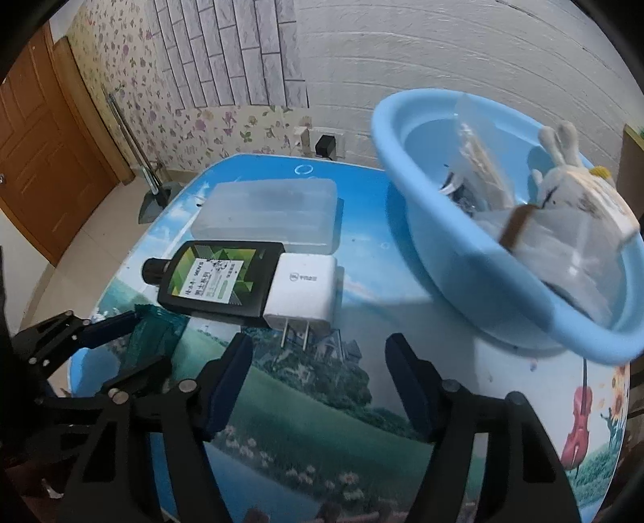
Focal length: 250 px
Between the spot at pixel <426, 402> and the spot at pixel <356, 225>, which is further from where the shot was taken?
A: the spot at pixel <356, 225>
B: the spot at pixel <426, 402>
A

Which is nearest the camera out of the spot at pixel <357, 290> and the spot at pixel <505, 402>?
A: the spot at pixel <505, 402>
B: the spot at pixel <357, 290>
A

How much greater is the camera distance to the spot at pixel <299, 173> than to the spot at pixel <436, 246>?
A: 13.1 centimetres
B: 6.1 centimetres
A

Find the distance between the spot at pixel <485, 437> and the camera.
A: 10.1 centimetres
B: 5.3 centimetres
A

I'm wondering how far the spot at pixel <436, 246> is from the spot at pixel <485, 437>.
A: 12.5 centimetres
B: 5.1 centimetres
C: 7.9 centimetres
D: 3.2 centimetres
A

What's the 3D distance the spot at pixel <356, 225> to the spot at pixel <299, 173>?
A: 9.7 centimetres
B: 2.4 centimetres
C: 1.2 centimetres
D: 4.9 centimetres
A

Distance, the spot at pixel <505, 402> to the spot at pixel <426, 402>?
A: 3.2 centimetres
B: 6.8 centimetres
A

